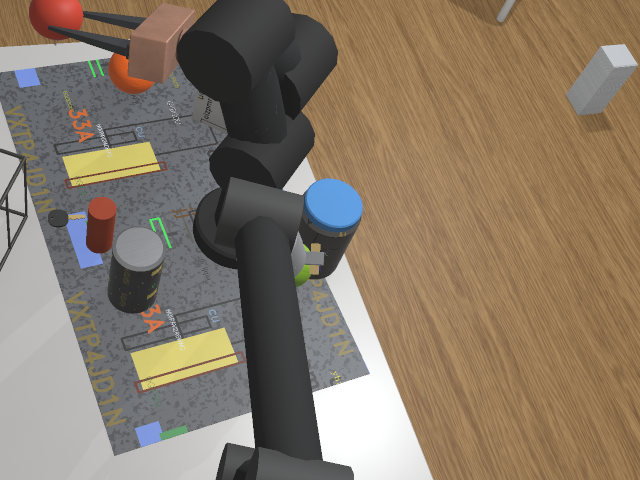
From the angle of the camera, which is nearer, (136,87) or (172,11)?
(172,11)

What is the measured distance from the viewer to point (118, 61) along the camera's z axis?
52.77 inches

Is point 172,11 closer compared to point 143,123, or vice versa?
point 172,11

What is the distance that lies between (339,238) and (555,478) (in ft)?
4.123

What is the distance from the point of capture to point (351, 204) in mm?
1204

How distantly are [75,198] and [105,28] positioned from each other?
145.1 cm

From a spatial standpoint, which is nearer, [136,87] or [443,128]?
[136,87]

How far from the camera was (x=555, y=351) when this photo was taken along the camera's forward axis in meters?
2.369

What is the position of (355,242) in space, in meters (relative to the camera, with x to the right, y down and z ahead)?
(0.096, 0.007, 2.393)

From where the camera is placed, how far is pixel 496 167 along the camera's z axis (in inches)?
105.37

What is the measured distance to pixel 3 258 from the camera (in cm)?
118.1

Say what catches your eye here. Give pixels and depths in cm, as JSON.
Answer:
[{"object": "jar", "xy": [330, 220], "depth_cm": 118.1}, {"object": "key", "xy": [62, 218], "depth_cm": 123.8}]

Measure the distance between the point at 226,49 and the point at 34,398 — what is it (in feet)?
1.619

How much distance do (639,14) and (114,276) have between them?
107.74 inches

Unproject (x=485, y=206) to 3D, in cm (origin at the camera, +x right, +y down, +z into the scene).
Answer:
(48.2, -9.8, 258.1)

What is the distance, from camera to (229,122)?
3.536 ft

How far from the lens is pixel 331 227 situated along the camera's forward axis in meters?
1.179

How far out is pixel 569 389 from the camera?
2.315 metres
